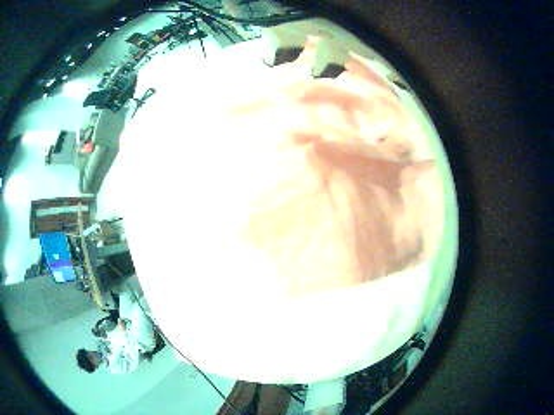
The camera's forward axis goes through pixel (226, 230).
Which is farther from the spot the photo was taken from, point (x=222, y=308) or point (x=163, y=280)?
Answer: point (x=163, y=280)
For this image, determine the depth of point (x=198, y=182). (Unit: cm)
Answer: 16.3
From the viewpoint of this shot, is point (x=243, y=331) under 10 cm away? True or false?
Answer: False
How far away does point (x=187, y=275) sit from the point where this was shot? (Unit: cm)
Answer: 19.8
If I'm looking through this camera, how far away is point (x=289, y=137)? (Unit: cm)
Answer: 9.0
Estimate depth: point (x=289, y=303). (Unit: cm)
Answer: 13.5
